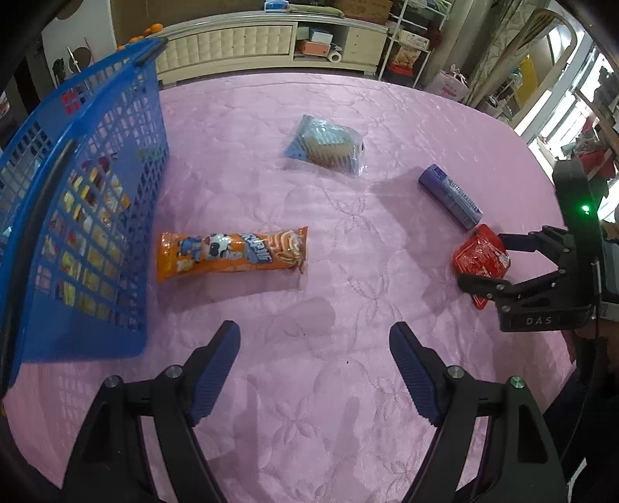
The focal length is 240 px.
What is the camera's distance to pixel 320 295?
163mm

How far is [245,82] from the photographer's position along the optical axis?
274 millimetres

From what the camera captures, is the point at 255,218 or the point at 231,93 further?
the point at 231,93

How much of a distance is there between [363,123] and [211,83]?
243 mm

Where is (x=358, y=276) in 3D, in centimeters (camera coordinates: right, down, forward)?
(3.3, 1.3, 17.2)

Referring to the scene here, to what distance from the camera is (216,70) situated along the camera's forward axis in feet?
3.205

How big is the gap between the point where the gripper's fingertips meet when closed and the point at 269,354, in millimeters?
39

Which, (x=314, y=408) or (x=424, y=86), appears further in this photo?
(x=424, y=86)

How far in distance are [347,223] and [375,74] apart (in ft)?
5.421

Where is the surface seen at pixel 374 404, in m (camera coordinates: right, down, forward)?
(0.041, 0.098, 0.135)

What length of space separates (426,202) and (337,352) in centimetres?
16.7

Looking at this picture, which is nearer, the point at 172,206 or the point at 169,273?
the point at 169,273

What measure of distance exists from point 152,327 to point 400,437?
0.629ft

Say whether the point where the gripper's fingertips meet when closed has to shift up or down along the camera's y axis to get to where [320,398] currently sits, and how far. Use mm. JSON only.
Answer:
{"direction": "down", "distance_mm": 54}

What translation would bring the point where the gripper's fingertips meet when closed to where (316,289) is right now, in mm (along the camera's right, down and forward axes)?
(3, -13, 33)

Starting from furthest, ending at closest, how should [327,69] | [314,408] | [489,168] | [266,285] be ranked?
1. [327,69]
2. [489,168]
3. [266,285]
4. [314,408]

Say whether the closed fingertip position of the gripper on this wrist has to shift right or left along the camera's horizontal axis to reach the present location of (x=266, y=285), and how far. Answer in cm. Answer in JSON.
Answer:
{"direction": "left", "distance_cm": 3.1}

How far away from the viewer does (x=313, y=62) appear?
3.566ft

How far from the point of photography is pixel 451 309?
0.171 meters

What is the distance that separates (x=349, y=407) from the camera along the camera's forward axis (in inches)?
5.20

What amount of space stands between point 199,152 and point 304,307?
18.4 cm

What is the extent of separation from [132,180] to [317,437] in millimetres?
202

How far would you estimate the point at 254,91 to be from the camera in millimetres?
263

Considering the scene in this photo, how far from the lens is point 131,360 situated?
0.120 meters

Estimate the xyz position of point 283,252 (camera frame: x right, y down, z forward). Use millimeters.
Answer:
(-19, -4, 153)

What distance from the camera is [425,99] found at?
1.097ft

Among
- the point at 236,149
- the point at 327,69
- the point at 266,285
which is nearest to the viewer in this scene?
the point at 266,285
